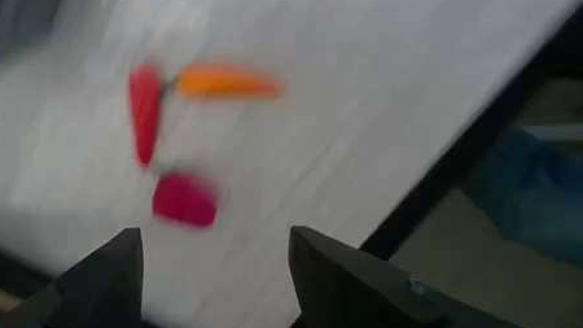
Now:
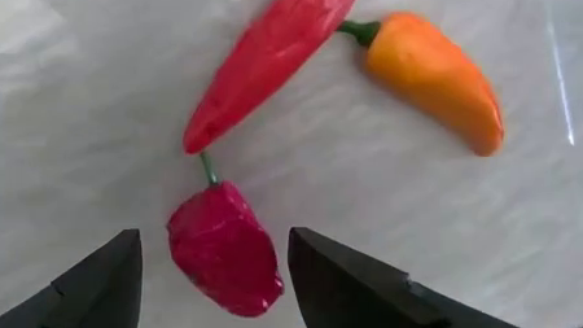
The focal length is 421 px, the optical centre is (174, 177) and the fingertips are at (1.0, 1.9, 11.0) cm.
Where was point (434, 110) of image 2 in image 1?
[230, 94]
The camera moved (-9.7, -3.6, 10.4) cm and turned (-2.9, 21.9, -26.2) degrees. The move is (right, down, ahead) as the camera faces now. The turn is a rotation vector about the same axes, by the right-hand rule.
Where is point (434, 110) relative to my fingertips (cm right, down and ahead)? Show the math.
In image 1: (230, 94)
Lens distortion: small
Without the rotation = (230, 94) rotated by (2.9, -21.9, 26.2) degrees = (109, 69)
Disparity in x = 109 - 434 = -325 px
Pixels from centre = 109 - 174 = -65 px
Depth = (focal length · move right - pixels from centre · move ahead) / disparity = (421 · (-9.7) - (-65) · 10.4) / (-325) = (-4083.7 - (-676)) / (-325) = -3407.7 / (-325) = 10.5 cm
Right of the camera = (x - centre x) · depth / focal length = (434 - 174) · 10.5 / 421 = 6.5 cm
Down from the camera = (y - centre y) · depth / focal length = (110 - 177) · 10.5 / 421 = -1.7 cm
Offset = (right, down, depth) - fingertips = (6.5, -1.7, 10.5) - (1.0, 1.9, 11.0) = (5.5, -3.6, -0.5) cm
Between the fingers? no
